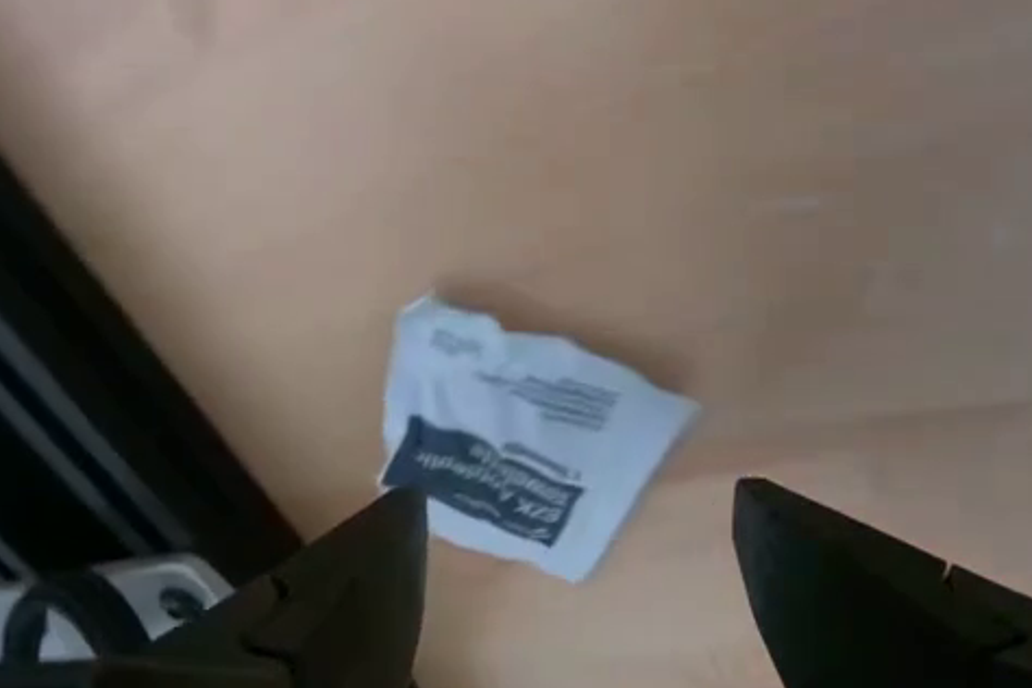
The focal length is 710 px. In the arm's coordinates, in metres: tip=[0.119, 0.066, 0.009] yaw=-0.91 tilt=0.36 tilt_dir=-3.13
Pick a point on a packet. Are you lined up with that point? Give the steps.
Packet: at (527, 438)
Going straight down, the gripper lands at: (591, 434)
Error right in the image ≈ -0.012 m
Error up in the image ≈ -0.004 m
Image right, in the arm's axes = (cos(yaw), sin(yaw)) = (cos(-0.91), sin(-0.91)) = (0.614, -0.790)
Image up, in the arm's axes = (-sin(yaw), cos(yaw)) = (0.790, 0.614)
Move = error right · image right + error up · image up = -0.012 · (0.614, -0.790) + (-0.004) · (0.790, 0.614) = (-0.011, 0.007) m
New position = tip + move = (0.119, 0.066) + (-0.011, 0.007) = (0.108, 0.073) m
Length of the move = √((-0.011)² + 0.007²) = 0.013 m
Lined up (within 0.02 m)? 0.013 < 0.02, so yes
